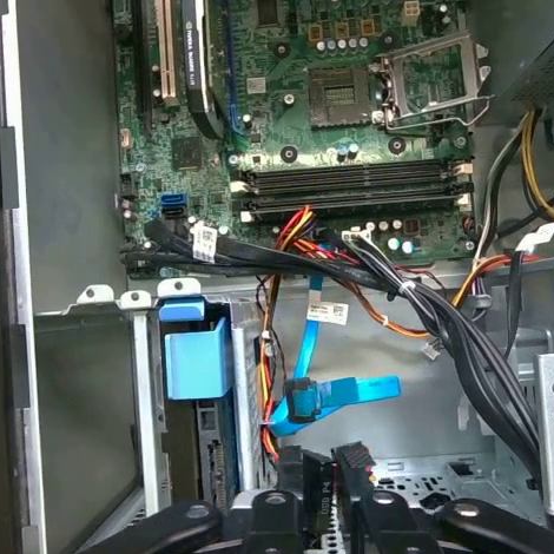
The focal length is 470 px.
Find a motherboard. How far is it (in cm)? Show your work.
Pixel: (317, 118)
Edges: (120, 133), (468, 133)
Span in pixels = 468 - 120 = 348 px
Actual span ≈ 24.3 cm
Distance from the camera = focal length × actual span / span in pixels = 470 × 24.3 / 348 = 32.8 cm
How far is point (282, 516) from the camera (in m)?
0.10
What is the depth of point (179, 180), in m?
0.33
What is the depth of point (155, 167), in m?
0.33
